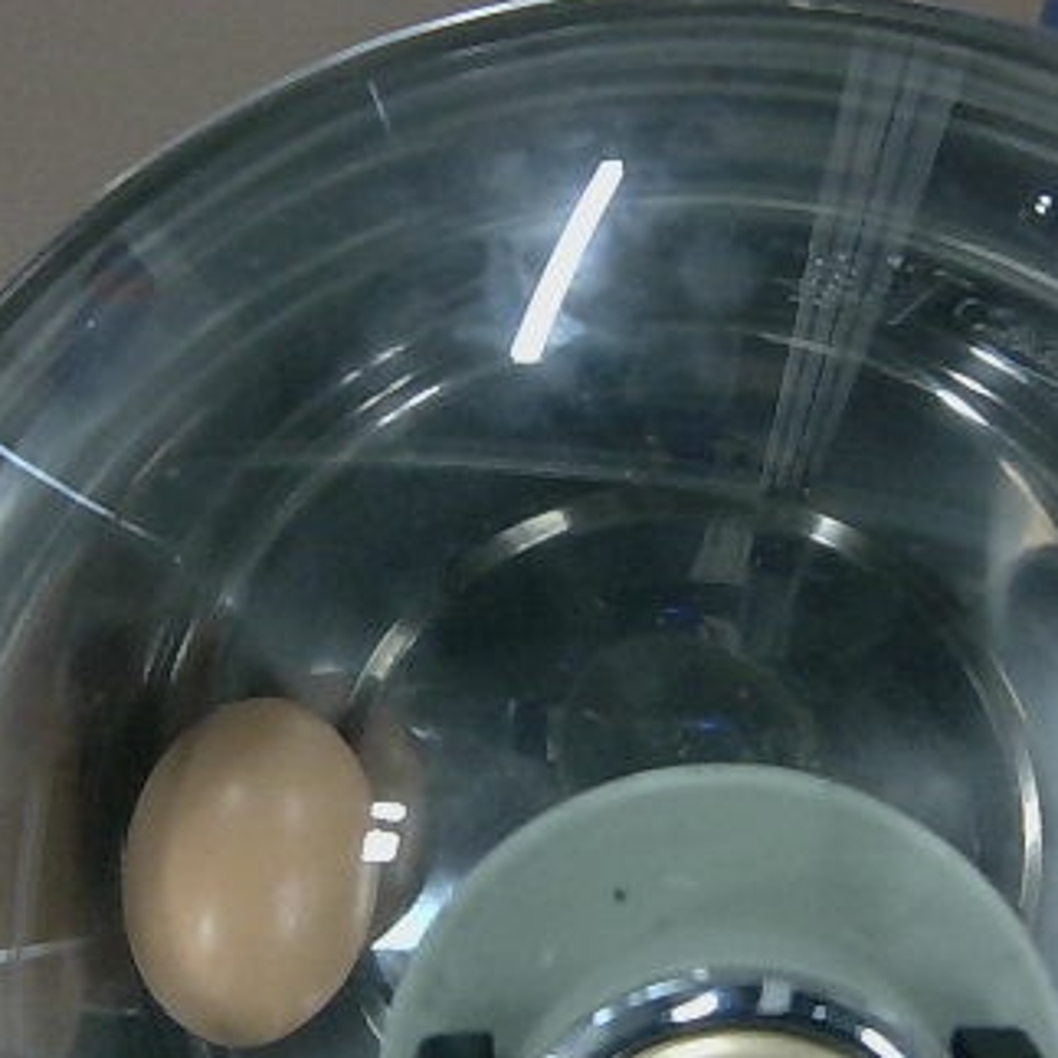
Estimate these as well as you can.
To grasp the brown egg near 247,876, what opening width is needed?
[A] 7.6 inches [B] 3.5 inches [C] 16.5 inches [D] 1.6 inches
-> [D] 1.6 inches
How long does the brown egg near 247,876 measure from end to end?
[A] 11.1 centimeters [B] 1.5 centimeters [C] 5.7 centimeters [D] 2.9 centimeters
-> [C] 5.7 centimeters
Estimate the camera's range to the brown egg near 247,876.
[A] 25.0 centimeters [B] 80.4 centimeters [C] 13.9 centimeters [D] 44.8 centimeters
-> [A] 25.0 centimeters
